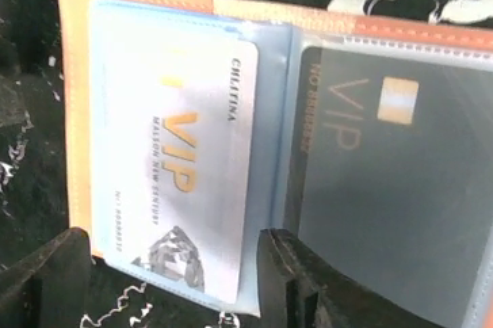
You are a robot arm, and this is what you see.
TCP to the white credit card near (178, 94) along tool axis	0.039 m
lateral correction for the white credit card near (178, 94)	0.002 m to the right
